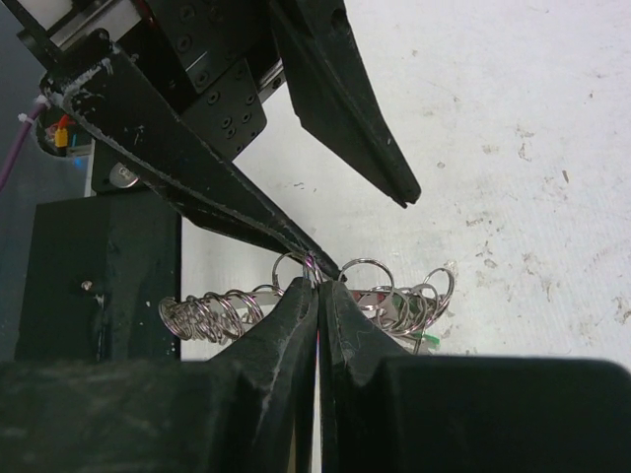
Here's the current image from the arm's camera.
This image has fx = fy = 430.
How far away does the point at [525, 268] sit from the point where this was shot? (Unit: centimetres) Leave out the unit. 34.5
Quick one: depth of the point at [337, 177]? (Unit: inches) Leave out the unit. 15.4
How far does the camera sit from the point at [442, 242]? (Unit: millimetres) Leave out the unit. 359
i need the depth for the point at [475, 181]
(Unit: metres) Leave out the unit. 0.379
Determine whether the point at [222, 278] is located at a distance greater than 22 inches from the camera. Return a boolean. False
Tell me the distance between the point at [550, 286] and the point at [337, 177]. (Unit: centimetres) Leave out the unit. 20.0
